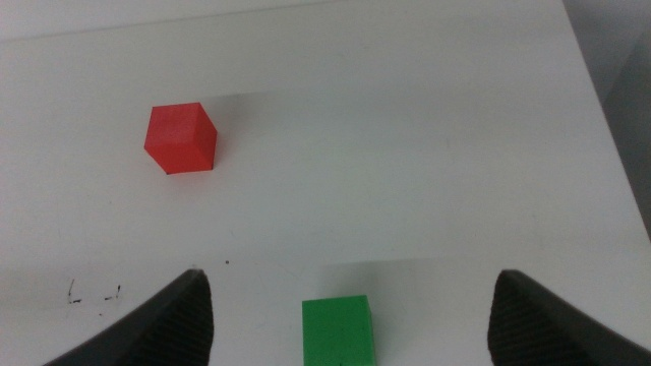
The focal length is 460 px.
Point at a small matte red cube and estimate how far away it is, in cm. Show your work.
Position in the image: (181, 131)
Edge pixels: (146, 141), (217, 135)
Size in the image = √((217 - 146)² + (141 - 135)²) = 71 px
Real size ≈ 7.2 cm
Depth = focal length · real size / size in the image = 460 · 7.2 / 71 = 46.6 cm
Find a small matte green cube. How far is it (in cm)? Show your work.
Position in the image: (338, 326)
Edge pixels: (304, 332), (372, 330)
Size in the image = √((372 - 304)² + (332 - 330)²) = 68 px
Real size ≈ 5.0 cm
Depth = focal length · real size / size in the image = 460 · 5.0 / 68 = 33.8 cm
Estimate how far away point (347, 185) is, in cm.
45.0
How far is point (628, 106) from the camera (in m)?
0.713
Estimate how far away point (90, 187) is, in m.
0.483
